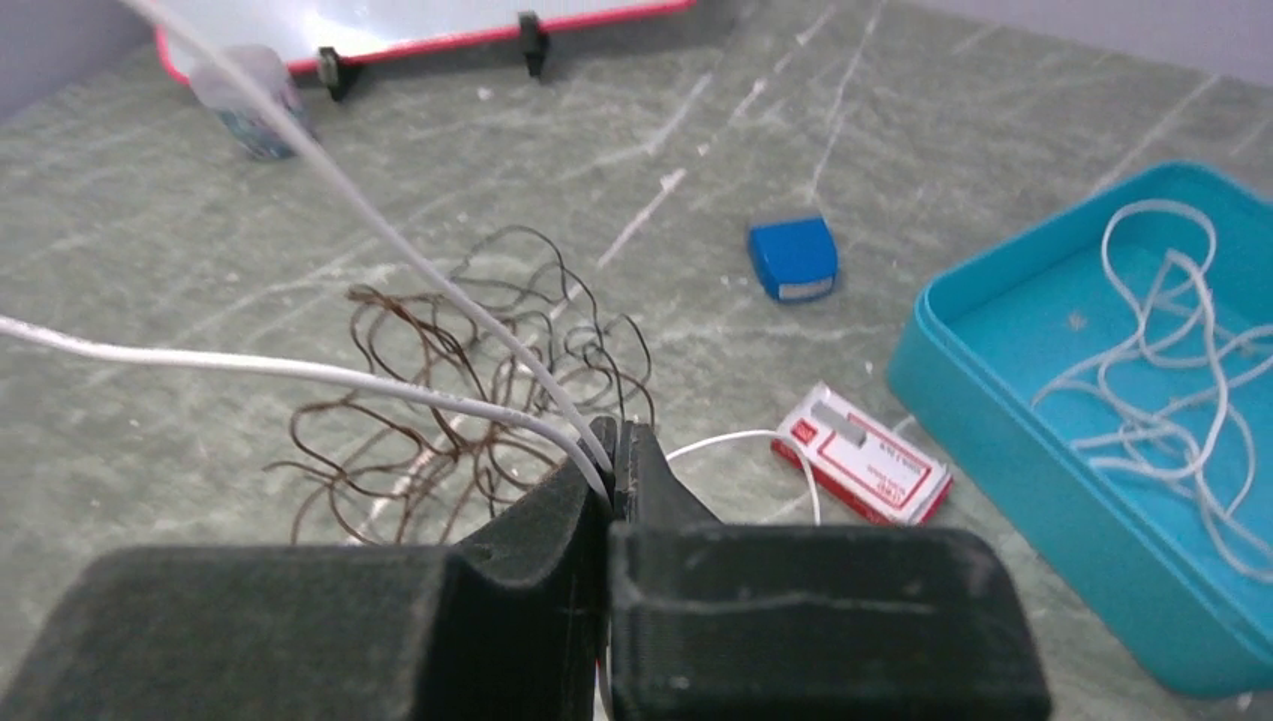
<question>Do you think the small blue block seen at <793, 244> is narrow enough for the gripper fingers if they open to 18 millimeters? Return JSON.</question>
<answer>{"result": false}</answer>
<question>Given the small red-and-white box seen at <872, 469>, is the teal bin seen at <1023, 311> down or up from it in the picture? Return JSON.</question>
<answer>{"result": "up"}</answer>
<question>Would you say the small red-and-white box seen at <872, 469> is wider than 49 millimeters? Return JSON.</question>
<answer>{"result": false}</answer>
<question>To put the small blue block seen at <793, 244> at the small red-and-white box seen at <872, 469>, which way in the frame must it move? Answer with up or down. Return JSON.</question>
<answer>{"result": "down"}</answer>
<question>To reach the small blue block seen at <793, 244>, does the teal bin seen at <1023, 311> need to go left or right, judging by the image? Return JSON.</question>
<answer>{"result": "left"}</answer>
